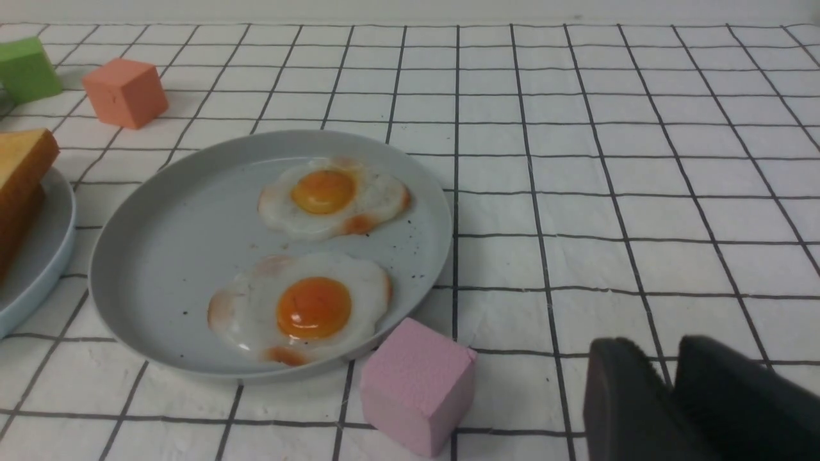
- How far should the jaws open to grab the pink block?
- 4.7 cm
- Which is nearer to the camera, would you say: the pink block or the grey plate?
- the pink block
